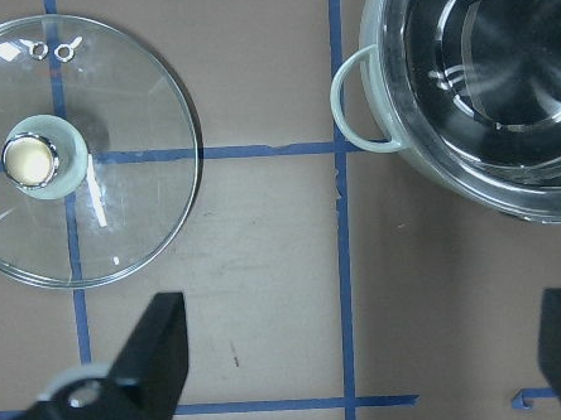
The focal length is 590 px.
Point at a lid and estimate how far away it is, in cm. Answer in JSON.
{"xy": [61, 134], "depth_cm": 46.6}
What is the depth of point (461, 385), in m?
0.537
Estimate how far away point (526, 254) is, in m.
0.522
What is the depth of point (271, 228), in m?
0.520
